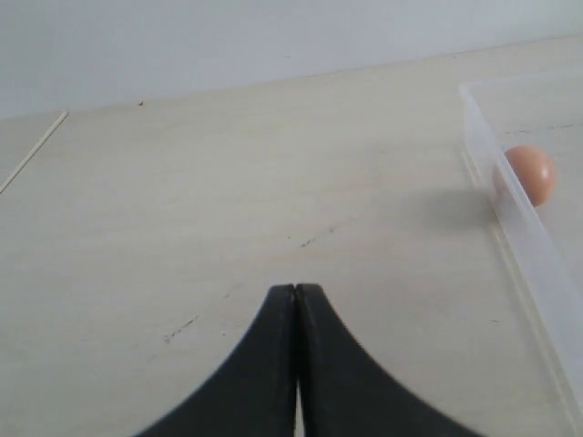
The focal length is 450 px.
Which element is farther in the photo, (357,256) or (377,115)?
(377,115)

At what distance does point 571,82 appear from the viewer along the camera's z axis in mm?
432

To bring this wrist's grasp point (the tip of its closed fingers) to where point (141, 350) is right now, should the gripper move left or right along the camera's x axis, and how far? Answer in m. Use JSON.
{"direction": "left", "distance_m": 0.103}

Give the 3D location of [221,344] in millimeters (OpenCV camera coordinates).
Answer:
(-46, 99, 305)

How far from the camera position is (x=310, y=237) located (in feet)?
1.238

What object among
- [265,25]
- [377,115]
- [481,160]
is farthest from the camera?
[265,25]

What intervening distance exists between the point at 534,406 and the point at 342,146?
30.5cm

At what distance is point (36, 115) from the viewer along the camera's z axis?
0.684 meters

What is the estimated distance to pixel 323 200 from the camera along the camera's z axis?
413 mm

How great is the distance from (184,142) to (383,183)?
0.256 meters

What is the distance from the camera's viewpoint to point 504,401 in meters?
0.247

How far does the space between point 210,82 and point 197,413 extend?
0.636 meters

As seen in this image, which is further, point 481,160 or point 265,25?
point 265,25

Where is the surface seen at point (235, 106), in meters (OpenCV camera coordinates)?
(-0.074, -0.126, 0.614)

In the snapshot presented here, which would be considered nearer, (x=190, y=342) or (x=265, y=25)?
(x=190, y=342)

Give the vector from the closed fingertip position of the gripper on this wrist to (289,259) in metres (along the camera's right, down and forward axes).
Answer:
(-0.002, 0.018, 0.240)

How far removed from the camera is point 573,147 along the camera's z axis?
0.424 metres

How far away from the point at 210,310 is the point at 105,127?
389 millimetres

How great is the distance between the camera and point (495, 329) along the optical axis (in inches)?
11.17

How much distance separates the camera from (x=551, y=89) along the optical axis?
439 mm

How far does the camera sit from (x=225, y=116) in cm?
58.8

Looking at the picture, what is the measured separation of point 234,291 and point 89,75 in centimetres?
46.8

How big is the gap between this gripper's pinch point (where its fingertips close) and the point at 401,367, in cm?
18.0

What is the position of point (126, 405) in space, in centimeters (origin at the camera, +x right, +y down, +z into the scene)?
(-10.1, 12.8, 27.8)

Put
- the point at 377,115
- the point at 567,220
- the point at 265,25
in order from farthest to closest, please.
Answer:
the point at 265,25 → the point at 377,115 → the point at 567,220

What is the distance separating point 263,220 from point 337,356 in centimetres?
32.4

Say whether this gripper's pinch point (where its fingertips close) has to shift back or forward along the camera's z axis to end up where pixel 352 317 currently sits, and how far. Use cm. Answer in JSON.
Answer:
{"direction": "forward", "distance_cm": 18.5}
